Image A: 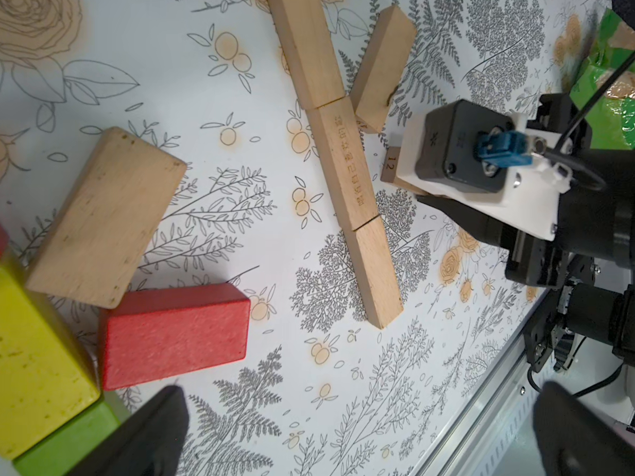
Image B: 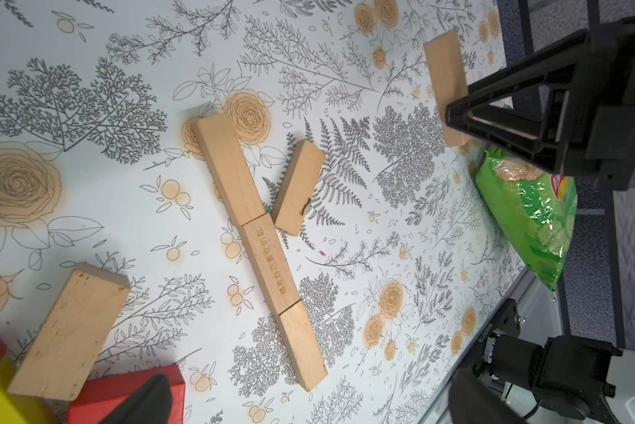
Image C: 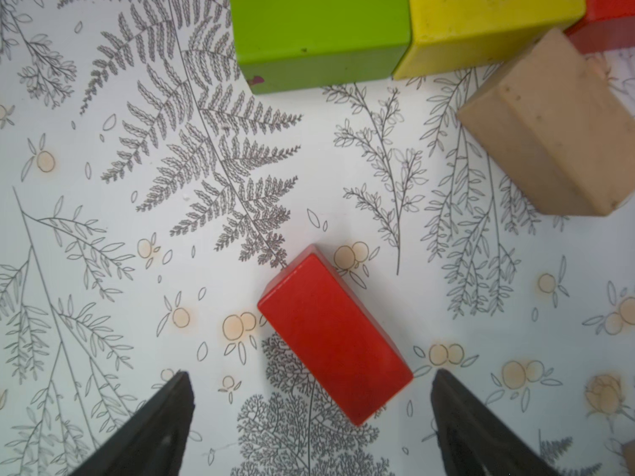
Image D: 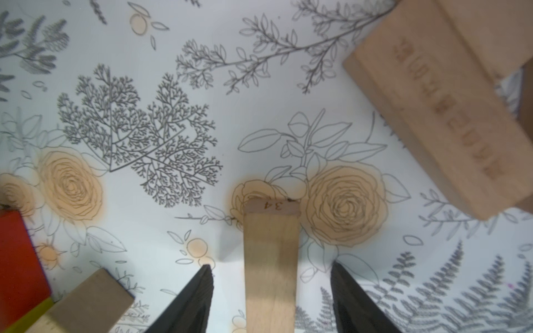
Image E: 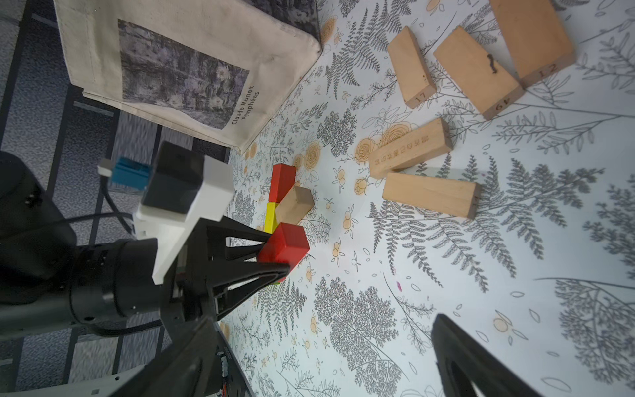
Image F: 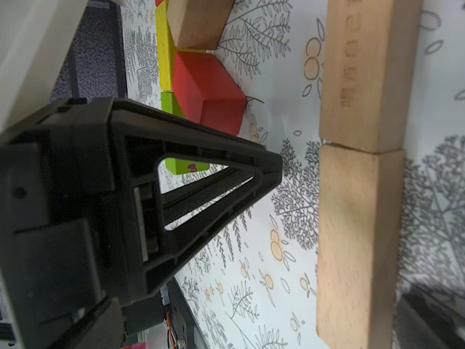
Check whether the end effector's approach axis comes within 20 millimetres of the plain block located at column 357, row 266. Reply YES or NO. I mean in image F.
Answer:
NO
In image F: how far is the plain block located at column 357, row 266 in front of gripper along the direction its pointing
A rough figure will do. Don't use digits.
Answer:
Five millimetres
